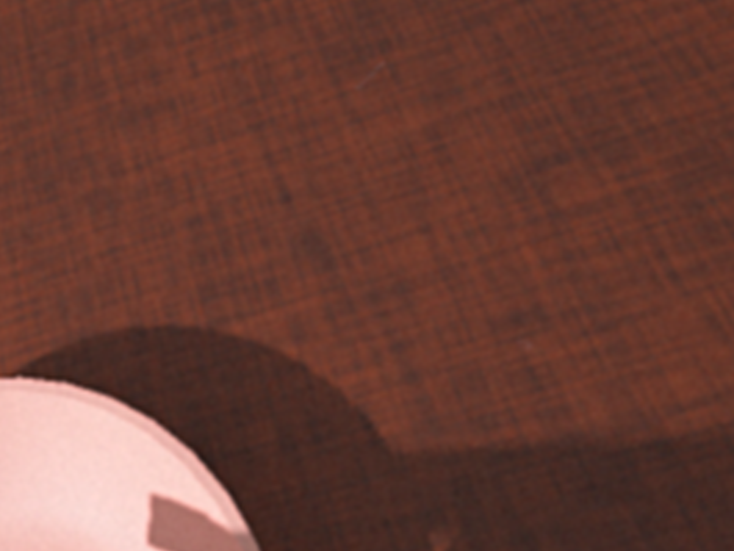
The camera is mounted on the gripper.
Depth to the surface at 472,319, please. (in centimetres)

around 21.1 centimeters

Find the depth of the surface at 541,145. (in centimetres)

around 23.4 centimeters

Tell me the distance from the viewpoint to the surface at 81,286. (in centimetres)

around 21.5 centimeters

